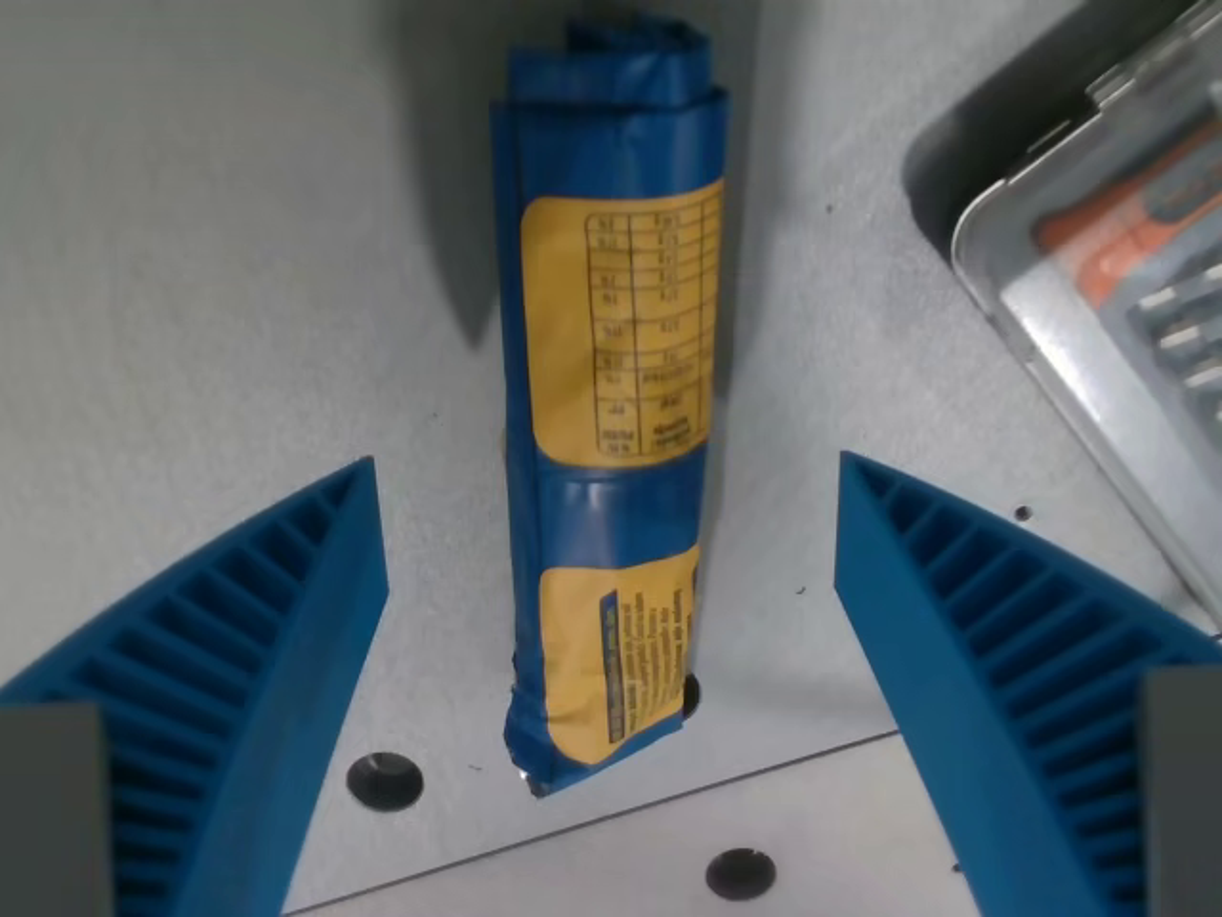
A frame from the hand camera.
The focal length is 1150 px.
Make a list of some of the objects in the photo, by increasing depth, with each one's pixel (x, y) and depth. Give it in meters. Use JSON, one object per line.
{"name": "blue yellow package", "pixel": [610, 148], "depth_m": 0.182}
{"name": "clear plastic case", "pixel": [1098, 260], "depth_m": 0.204}

